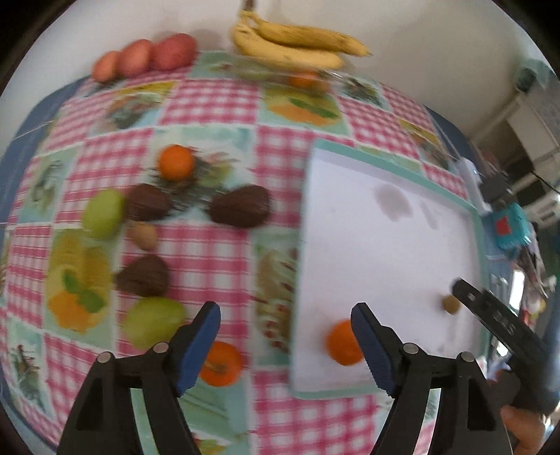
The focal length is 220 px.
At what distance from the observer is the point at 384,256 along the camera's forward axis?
203 mm

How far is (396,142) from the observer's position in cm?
25.9

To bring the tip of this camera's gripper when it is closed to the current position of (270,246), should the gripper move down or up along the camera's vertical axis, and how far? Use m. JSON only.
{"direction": "up", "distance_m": 0.034}

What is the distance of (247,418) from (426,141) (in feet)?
1.55

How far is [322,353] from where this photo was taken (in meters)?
0.17

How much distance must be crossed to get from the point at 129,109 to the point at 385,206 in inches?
14.17

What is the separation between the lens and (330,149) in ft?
0.67

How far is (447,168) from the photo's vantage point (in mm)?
278

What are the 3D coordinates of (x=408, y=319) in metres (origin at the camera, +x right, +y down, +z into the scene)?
(0.132, 0.077, 0.190)

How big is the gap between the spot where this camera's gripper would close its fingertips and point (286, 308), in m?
0.05

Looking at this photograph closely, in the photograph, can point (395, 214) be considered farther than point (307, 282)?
Yes

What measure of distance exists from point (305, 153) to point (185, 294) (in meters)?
0.18

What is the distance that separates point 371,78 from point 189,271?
49.5 cm

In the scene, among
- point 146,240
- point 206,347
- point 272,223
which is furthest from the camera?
point 272,223

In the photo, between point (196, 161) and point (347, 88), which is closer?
point (196, 161)

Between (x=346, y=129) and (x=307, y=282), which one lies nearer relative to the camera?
(x=307, y=282)

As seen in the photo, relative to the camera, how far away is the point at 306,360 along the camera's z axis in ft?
0.53

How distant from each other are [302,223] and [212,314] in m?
0.10

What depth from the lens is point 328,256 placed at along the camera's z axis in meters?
0.19

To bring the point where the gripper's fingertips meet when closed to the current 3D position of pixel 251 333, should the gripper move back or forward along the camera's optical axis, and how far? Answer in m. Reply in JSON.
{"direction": "forward", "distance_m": 0.032}

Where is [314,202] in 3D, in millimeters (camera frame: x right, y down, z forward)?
(30, -42, 203)

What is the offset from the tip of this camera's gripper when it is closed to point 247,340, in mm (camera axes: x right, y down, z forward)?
(-28, 41, 29)

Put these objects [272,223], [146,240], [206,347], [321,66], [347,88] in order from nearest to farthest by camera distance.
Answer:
[206,347]
[146,240]
[272,223]
[321,66]
[347,88]

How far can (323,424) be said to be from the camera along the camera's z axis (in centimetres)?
14.4

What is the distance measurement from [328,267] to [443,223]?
200 mm

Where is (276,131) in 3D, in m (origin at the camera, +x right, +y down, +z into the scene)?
(-0.008, -0.130, 0.219)

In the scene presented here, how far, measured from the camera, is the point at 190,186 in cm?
18.6
